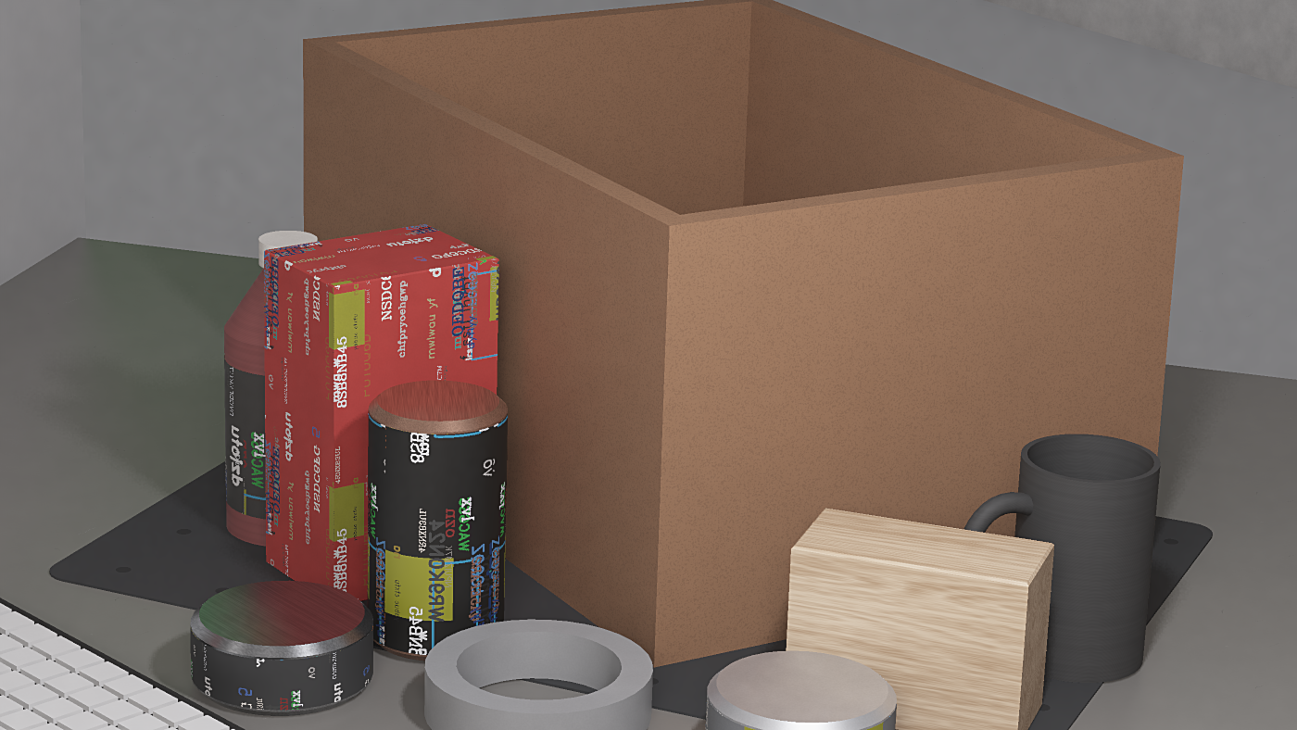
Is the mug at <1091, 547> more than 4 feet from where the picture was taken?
Yep

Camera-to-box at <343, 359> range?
5.1 feet

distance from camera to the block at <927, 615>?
4.8 feet

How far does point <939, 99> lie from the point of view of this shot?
5.8 feet

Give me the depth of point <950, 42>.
18.9 feet

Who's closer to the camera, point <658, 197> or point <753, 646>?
Point <753, 646>

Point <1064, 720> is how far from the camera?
4.9 feet

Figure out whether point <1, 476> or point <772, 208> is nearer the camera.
Point <772, 208>

